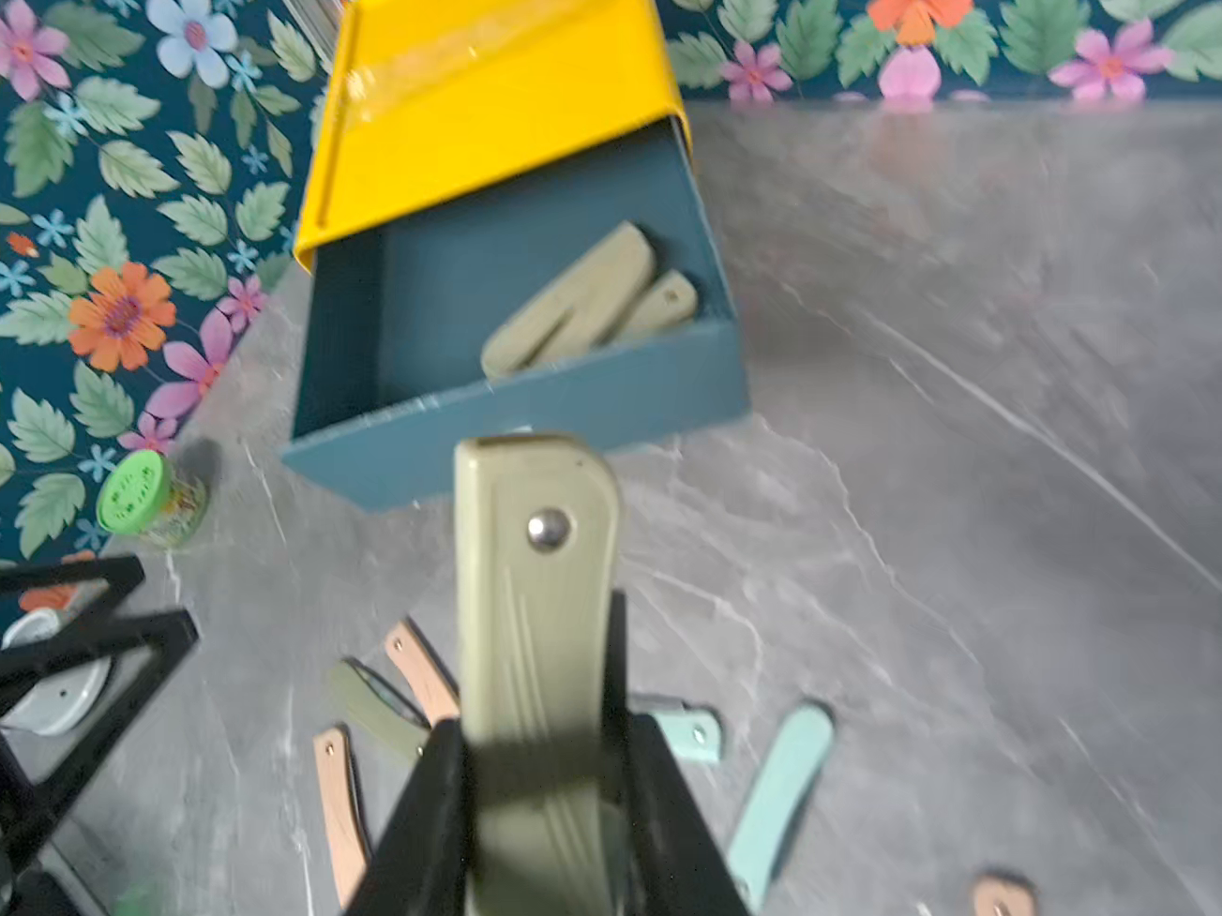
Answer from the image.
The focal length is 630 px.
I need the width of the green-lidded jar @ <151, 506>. Probably around 8.6 cm.
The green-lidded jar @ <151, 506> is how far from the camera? 51.8 cm.
